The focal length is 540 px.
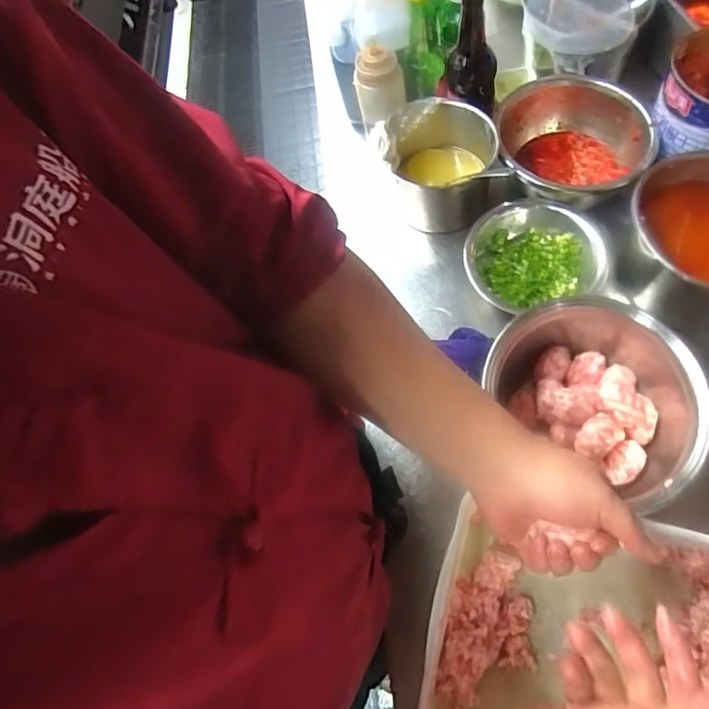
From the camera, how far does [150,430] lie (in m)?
0.247

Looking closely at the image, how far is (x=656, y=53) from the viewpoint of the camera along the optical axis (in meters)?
0.734

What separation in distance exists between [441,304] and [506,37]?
0.562 metres

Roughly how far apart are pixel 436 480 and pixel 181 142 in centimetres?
44.6

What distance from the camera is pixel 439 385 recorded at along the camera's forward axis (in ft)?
1.262

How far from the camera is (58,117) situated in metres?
0.225

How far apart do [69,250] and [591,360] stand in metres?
0.523

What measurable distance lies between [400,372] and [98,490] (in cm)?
20.0

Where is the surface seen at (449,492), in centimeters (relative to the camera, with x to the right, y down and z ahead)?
(10.8, 14.4, 59.9)

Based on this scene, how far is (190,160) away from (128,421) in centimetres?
13.4

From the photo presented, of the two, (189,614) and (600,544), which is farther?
(600,544)

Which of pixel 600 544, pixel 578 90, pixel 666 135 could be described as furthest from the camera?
pixel 578 90

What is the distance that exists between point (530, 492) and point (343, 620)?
14.7cm

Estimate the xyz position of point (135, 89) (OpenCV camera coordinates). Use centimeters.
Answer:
(-10.5, -13.1, 26.7)

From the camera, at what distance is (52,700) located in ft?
0.683

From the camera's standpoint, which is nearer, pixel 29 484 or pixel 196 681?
pixel 29 484

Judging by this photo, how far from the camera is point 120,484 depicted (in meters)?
0.237

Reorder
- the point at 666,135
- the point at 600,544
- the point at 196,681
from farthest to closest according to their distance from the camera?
the point at 666,135 → the point at 600,544 → the point at 196,681

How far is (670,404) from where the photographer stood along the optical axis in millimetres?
570

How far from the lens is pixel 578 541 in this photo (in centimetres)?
38.2

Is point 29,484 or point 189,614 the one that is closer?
point 29,484

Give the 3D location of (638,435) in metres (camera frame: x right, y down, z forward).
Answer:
(0.304, 0.085, 0.548)

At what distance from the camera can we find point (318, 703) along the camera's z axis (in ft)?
1.030
